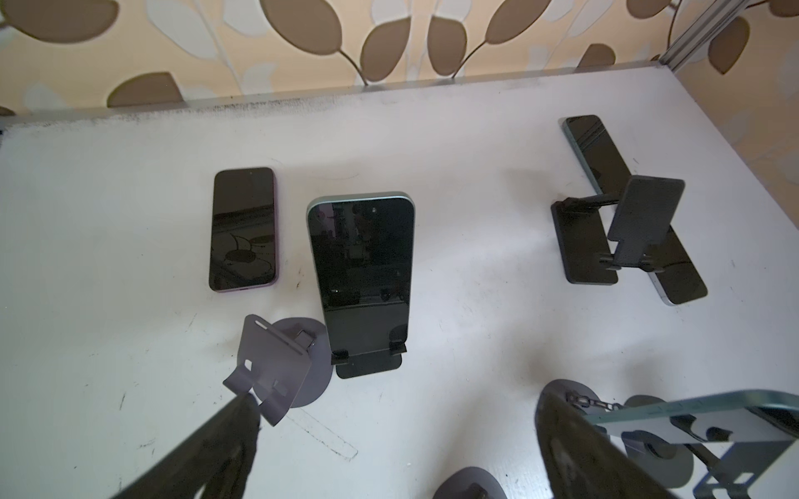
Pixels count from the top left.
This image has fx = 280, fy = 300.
(1) Does a 55 millimetres opening suffice to grasp the dark phone seen at (242,222) across its width?
[A] Yes
[B] No
Solution: B
(2) What's the camera depth reading for the dark phone seen at (242,222)?
[A] 85 millimetres
[B] 168 millimetres
[C] 332 millimetres
[D] 657 millimetres
Solution: C
(3) Estimate the actual length of the dark phone seen at (242,222).
[A] 145 millimetres
[B] 51 millimetres
[C] 86 millimetres
Solution: A
